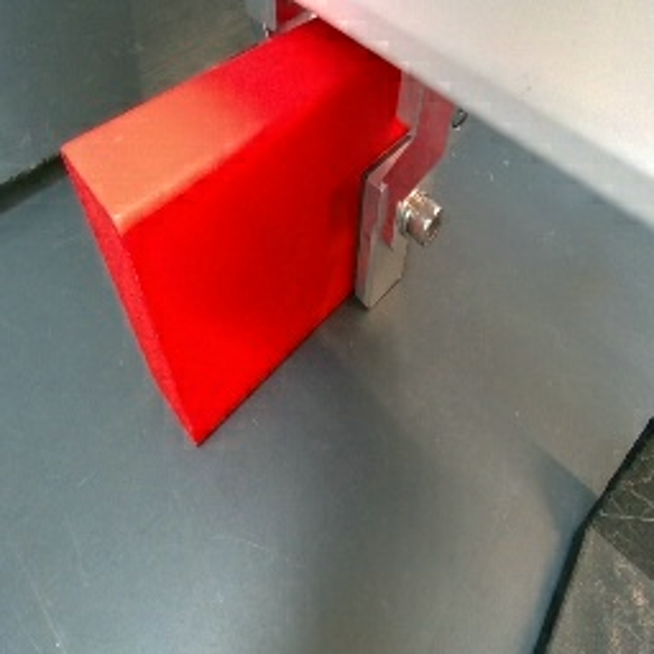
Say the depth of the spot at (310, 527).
106 millimetres
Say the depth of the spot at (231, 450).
115 millimetres
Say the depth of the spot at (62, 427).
116 millimetres
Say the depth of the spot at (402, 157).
113 millimetres
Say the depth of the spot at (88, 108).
169 millimetres
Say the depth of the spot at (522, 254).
158 millimetres
